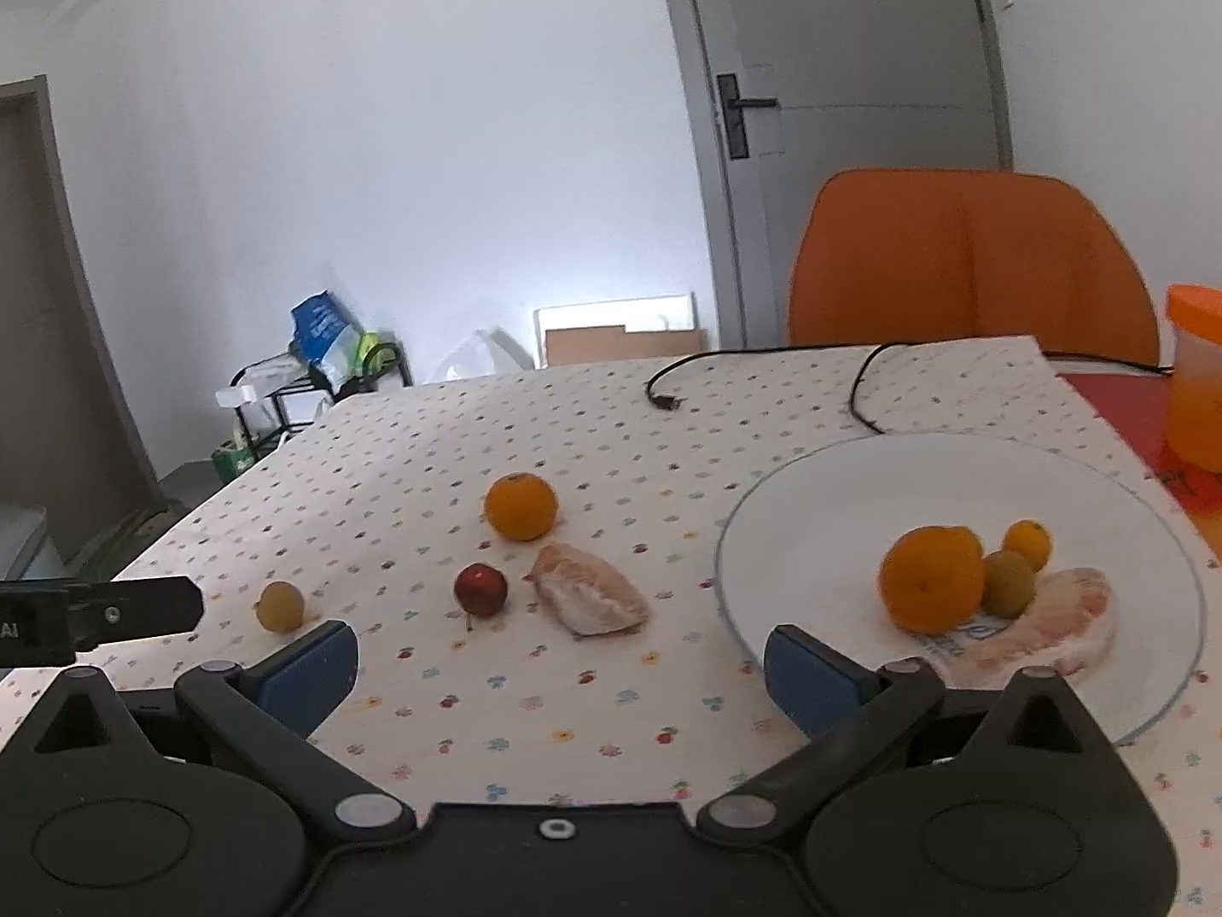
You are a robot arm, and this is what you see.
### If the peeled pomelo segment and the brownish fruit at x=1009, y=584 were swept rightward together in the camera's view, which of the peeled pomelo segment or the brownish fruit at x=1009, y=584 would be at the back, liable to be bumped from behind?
The peeled pomelo segment

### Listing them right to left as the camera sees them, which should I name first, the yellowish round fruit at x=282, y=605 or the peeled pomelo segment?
The peeled pomelo segment

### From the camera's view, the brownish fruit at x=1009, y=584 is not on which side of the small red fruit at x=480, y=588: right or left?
Left

